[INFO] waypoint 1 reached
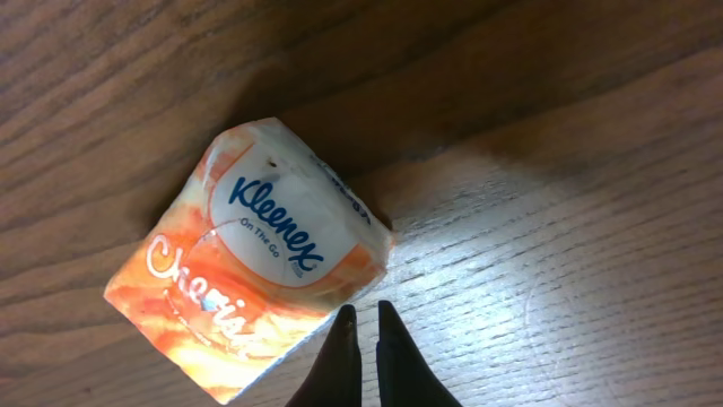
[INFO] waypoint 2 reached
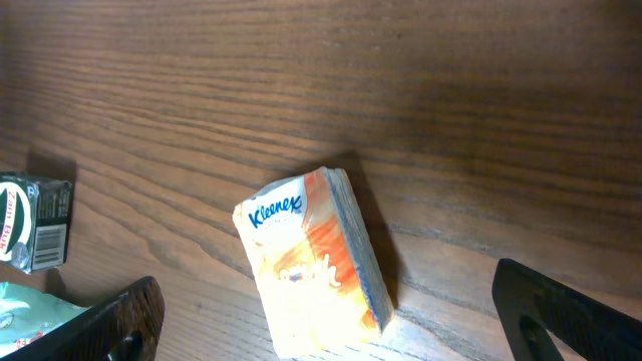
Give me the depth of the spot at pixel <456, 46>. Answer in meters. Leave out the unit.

0.144

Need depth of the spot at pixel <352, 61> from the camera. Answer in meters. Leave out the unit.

0.162

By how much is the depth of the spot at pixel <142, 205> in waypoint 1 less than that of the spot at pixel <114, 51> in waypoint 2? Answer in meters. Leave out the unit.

0.101

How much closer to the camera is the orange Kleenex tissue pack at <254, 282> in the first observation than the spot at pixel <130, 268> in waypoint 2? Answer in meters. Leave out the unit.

0.123

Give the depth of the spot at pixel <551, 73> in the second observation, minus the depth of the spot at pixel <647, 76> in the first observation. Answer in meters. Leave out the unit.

0.040

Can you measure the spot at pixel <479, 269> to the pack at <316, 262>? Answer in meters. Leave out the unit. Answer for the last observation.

0.070

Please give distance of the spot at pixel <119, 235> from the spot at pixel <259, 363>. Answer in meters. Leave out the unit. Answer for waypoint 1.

0.074

